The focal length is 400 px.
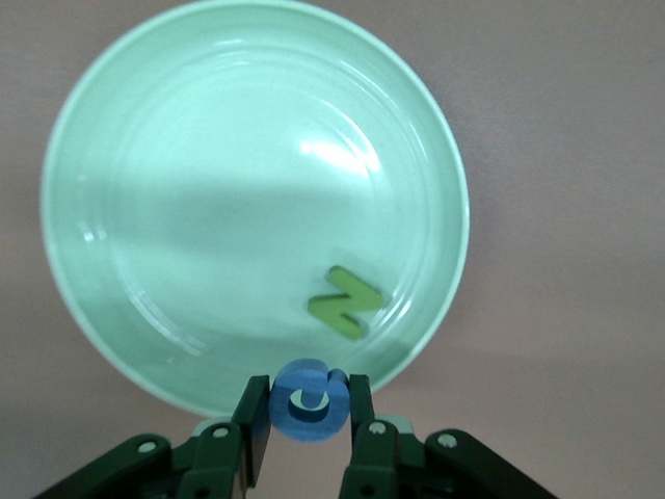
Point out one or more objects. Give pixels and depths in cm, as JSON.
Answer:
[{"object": "plate", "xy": [209, 167], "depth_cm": 20.3}, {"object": "rounded blue letter", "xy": [303, 409], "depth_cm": 15.1}]

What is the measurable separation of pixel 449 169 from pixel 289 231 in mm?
84

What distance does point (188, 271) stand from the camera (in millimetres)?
212

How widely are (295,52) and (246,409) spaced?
0.515ft

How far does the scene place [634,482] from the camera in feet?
0.776

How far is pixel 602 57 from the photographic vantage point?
19.5cm

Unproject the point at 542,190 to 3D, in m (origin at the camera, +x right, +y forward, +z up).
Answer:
(0.107, 0.206, 0.031)

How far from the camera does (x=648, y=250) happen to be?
212mm

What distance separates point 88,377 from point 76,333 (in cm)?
2.7

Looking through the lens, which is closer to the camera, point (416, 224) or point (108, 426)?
point (416, 224)

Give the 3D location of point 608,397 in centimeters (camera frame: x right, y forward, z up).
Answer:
(15.6, 22.7, -8.3)

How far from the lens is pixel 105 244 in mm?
205

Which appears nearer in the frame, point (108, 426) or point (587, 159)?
point (587, 159)

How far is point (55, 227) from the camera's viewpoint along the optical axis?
19.1cm

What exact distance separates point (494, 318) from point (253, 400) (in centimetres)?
14.2

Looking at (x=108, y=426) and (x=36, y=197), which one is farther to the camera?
(x=108, y=426)

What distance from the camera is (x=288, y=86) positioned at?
19.5cm

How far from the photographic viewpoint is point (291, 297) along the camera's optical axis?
0.214 metres
